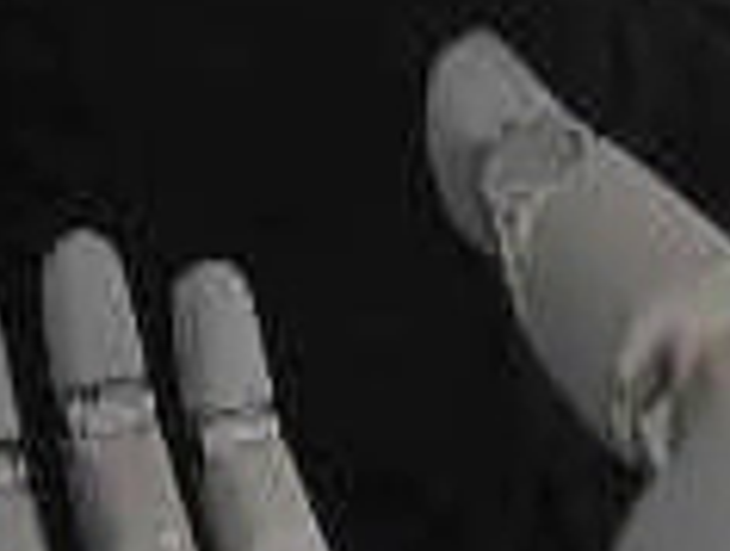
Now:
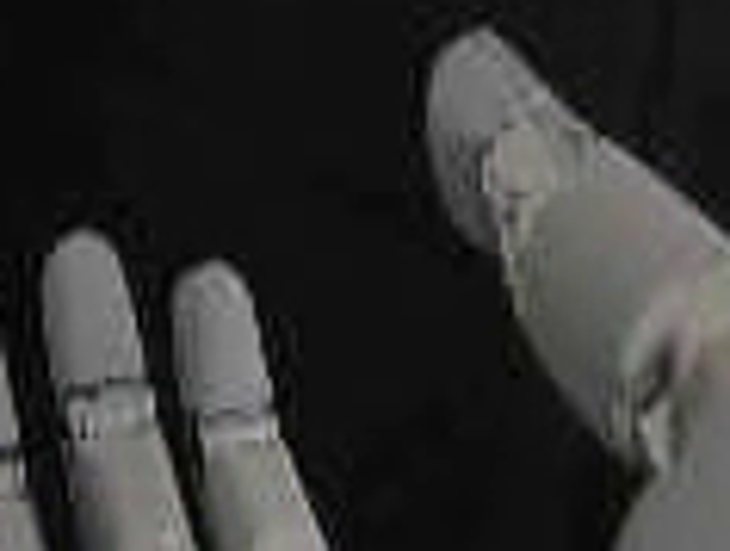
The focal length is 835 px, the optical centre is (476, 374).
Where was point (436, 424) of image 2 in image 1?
[393, 481]
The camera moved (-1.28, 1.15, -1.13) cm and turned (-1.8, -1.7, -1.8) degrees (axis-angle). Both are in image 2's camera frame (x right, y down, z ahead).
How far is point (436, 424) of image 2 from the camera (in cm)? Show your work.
In image 1: (393, 481)
Lens distortion: too large to triangulate
Depth ≈ 57.8 cm
